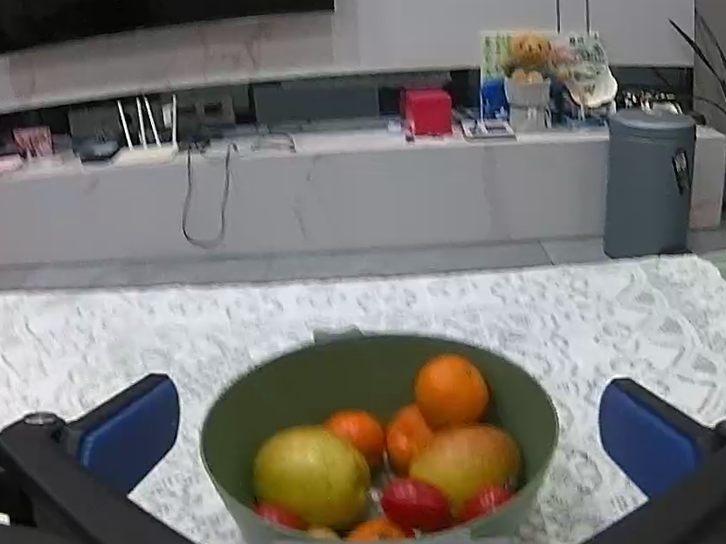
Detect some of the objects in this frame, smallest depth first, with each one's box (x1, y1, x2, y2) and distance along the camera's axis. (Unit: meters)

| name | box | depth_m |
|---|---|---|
| red fruit | [457, 485, 514, 523] | 0.322 |
| red fruit | [380, 479, 451, 533] | 0.323 |
| orange fruit | [345, 518, 411, 542] | 0.323 |
| orange fruit | [414, 354, 489, 430] | 0.389 |
| orange fruit | [386, 404, 432, 475] | 0.404 |
| orange fruit | [324, 410, 386, 467] | 0.410 |
| gray trash can | [604, 109, 695, 258] | 1.636 |
| red box | [401, 89, 453, 136] | 1.957 |

